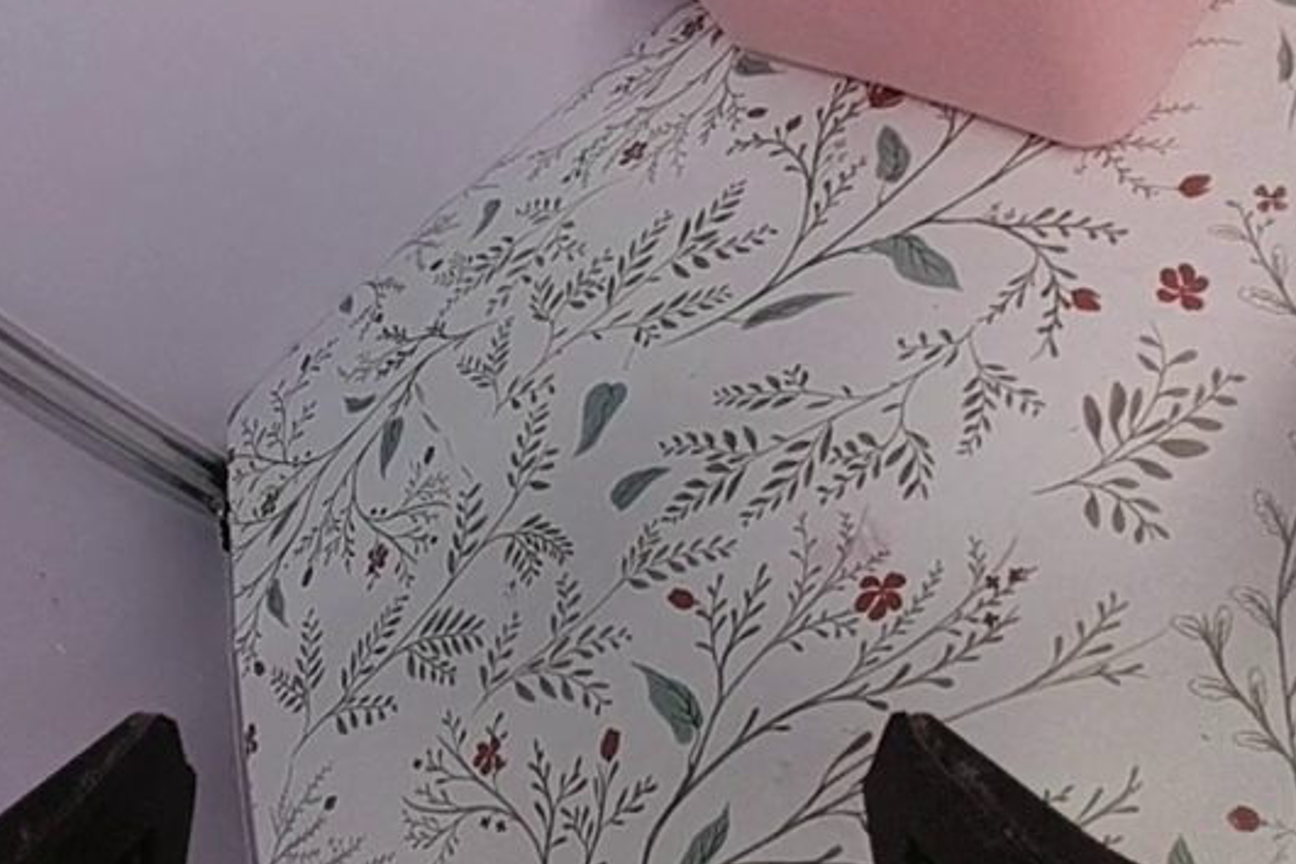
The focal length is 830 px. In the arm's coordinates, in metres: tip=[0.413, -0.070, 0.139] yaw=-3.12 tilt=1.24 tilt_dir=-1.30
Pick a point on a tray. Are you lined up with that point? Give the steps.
Tray: pixel (1062, 52)
Spot straight below the gripper: (845, 840)
Error right in the image ≈ 0.133 m
Error up in the image ≈ 0.174 m
Image right, in the arm's axes = (cos(yaw), sin(yaw)) = (cos(-3.12), sin(-3.12)) = (-1.000, -0.022)
Image up, in the arm's axes = (-sin(yaw), cos(yaw)) = (0.022, -1.000)
Move = error right × image right + error up × image up = 0.133 × (-1.000, -0.022) + 0.174 × (0.022, -1.000) = (-0.129, -0.177) m
New position = tip + move = (0.413, -0.070) + (-0.129, -0.177) = (0.284, -0.247) m
Distance to move = √((-0.129)² + (-0.177)²) = 0.219 m
Lined up (within 0.02 m)? 0.219 ≥ 0.02, so no
